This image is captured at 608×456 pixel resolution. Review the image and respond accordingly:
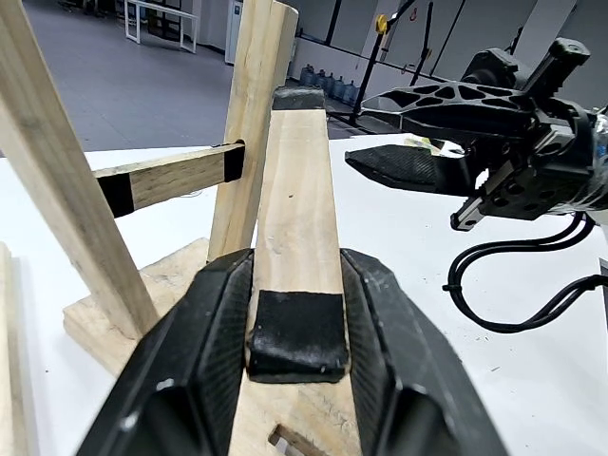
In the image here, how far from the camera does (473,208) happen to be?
18.5cm

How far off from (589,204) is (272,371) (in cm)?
20.9

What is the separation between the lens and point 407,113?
139 mm

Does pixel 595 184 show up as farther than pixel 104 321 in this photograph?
No

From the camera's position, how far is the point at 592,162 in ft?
0.487

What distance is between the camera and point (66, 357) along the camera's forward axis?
0.203m

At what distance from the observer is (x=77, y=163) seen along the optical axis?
121 mm

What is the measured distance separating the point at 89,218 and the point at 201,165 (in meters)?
0.075

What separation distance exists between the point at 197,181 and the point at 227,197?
0.157 ft

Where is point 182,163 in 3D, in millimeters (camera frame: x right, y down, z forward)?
(-75, -49, 177)

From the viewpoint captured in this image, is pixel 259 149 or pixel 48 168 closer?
pixel 48 168

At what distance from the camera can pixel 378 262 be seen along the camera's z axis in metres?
0.086

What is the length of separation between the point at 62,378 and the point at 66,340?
31 millimetres

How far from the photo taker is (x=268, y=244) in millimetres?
100

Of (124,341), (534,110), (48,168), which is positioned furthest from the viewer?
(124,341)

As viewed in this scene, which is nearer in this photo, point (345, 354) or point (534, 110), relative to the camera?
point (345, 354)

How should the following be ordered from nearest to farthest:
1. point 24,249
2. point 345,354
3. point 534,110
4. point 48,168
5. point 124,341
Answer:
1. point 345,354
2. point 48,168
3. point 534,110
4. point 124,341
5. point 24,249

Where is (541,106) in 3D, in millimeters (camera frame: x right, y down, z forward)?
(125, -72, 151)

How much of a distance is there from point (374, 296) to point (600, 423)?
40.6 centimetres

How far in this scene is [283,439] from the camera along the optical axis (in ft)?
0.604

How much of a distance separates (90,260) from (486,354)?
377 mm

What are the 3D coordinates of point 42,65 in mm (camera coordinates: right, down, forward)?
(-91, -62, 98)

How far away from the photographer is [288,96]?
165 mm
